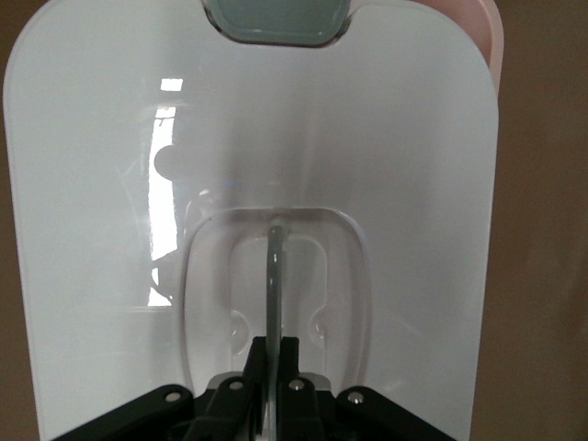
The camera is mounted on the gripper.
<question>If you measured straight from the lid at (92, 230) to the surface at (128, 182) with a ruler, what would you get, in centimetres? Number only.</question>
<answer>3</answer>
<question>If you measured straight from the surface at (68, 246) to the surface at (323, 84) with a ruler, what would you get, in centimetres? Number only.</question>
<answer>14</answer>
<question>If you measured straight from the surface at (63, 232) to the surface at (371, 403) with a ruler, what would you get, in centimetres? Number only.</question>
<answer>15</answer>
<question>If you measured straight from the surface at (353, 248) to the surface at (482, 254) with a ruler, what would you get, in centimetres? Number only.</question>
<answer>7</answer>
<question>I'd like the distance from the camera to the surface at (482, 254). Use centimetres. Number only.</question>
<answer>19</answer>
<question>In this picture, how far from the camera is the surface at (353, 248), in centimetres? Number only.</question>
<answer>18</answer>
